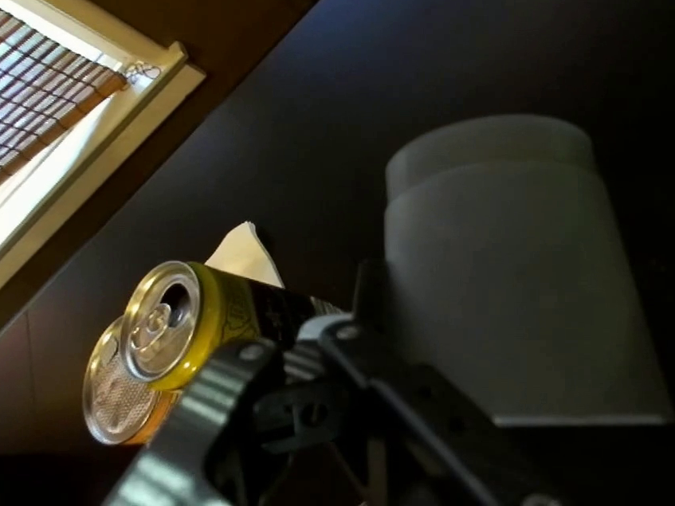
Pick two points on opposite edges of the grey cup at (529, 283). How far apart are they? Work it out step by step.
Real span ≈ 6.1 cm
Opposite edges: (389, 326), (626, 254)
Span in the image = √((626 - 389)² + (326 - 254)²) = 248 px
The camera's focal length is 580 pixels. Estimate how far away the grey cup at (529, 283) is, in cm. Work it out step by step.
Distance from the camera = focal length · real span / span in the image = 580 · 6.1 / 248 = 14.3 cm
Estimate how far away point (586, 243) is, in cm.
13.9
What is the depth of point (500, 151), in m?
0.152
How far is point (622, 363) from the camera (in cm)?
12.4
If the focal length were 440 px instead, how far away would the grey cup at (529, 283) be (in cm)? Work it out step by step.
Distance from the camera = focal length · real span / span in the image = 440 · 6.1 / 248 = 10.8 cm
